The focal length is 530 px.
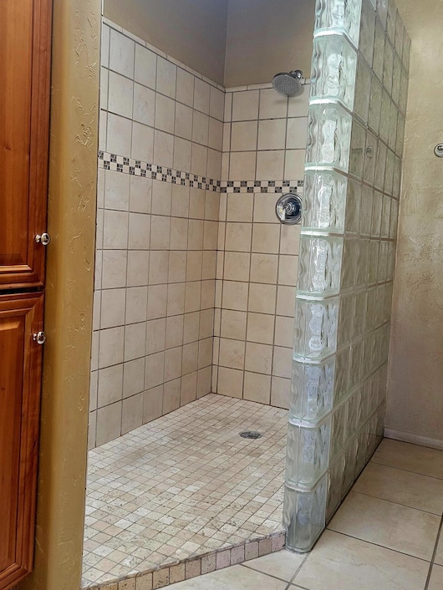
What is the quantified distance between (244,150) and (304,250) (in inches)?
60.1

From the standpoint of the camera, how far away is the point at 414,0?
2.63 m

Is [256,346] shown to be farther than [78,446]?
Yes

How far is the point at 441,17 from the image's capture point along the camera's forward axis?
8.47 feet

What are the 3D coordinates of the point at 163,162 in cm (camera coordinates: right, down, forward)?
(-29, -67, 262)

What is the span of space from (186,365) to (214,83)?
163 cm

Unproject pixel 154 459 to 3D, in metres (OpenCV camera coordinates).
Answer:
(-0.29, 0.71, 2.28)

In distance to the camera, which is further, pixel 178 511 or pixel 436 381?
pixel 436 381

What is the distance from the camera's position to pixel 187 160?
281 centimetres

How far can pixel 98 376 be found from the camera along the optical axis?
2329mm

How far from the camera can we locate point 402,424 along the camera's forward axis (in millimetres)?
2841

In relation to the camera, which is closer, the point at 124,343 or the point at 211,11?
the point at 124,343

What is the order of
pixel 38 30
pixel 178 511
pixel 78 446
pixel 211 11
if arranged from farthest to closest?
pixel 211 11 > pixel 178 511 > pixel 78 446 > pixel 38 30

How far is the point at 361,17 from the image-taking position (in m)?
1.77

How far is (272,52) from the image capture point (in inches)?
117

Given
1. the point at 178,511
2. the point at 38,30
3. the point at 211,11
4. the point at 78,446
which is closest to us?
the point at 38,30

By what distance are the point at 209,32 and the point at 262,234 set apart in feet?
3.90

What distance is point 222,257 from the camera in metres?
3.18

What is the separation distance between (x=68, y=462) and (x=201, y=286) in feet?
5.95

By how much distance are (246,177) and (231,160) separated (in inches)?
5.7

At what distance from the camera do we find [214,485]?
2083 millimetres

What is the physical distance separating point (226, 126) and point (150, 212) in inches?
35.5

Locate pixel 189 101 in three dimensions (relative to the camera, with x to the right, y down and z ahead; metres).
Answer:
(-0.17, -1.04, 2.78)
